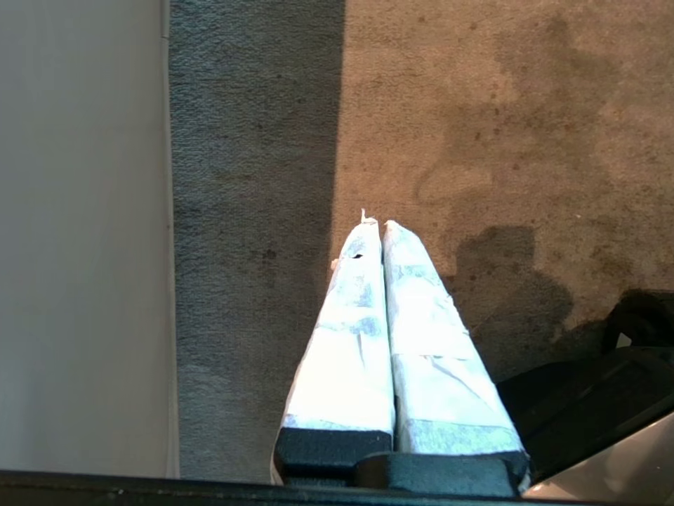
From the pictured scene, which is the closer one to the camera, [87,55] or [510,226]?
[87,55]

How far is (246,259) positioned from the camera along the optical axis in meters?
0.539

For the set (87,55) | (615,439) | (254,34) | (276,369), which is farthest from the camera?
(276,369)

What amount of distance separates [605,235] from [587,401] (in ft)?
0.803

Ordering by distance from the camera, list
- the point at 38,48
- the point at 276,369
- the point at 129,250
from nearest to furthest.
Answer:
1. the point at 38,48
2. the point at 129,250
3. the point at 276,369

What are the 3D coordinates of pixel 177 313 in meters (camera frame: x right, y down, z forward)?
(-0.195, 0.076, 0.557)

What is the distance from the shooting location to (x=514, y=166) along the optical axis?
0.503 metres

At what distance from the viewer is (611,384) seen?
341mm

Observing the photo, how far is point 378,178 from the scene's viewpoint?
51.1 centimetres

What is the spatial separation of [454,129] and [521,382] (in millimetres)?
296

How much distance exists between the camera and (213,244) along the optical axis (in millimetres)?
535

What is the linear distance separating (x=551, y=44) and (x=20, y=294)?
1.674 feet

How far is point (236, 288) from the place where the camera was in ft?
1.795

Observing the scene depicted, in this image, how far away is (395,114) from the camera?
0.494 meters

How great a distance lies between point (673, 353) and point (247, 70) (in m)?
0.473

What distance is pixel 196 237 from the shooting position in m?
0.533

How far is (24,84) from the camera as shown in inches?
6.72

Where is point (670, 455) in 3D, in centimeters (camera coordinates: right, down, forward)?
(22.7, 13.8, 30.3)

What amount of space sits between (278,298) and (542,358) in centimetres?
33.4

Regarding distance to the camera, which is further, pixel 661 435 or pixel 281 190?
pixel 281 190

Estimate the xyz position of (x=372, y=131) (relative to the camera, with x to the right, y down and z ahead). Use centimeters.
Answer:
(3.9, -13.2, 49.9)

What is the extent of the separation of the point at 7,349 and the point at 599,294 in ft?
1.863

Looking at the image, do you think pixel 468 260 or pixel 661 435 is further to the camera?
pixel 468 260
